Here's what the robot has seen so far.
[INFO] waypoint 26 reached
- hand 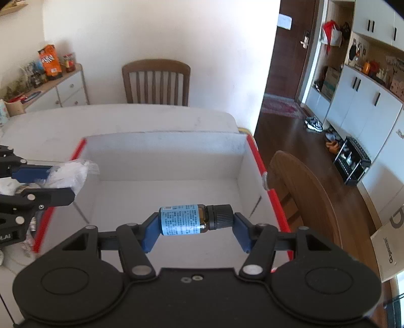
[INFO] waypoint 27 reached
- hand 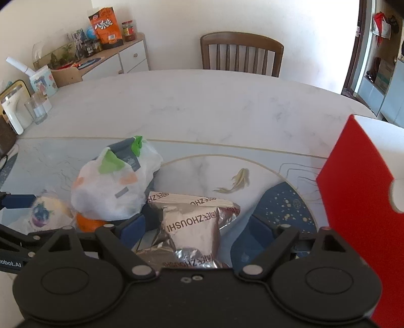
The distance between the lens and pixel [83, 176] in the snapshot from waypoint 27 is 5.9 inches.
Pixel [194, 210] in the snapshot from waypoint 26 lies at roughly 4.7 inches from the camera.
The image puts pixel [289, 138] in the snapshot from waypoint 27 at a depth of 10.4 inches.
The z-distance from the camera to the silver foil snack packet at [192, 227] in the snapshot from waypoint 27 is 4.6 inches.
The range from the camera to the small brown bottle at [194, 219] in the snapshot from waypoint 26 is 4.6 inches.
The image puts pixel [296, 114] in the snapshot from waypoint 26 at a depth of 87.8 inches.
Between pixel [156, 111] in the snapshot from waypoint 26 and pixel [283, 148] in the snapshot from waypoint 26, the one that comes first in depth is pixel [156, 111] in the snapshot from waypoint 26.
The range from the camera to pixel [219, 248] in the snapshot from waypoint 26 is 10.2 inches.
